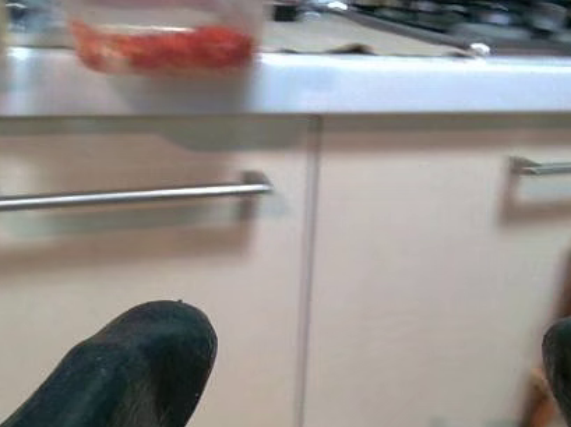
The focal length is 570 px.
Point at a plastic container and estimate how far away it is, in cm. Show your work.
Pixel: (182, 27)
Opposite edges: (63, 9), (267, 9)
Apparent size = 267 - 63 = 204 px
Real size ≈ 11.7 cm
Depth = focal length * real size / apparent size = 570 * 11.7 / 204 = 32.7 cm
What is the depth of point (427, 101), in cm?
47.7
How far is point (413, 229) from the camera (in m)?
0.546
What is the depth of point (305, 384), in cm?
58.9
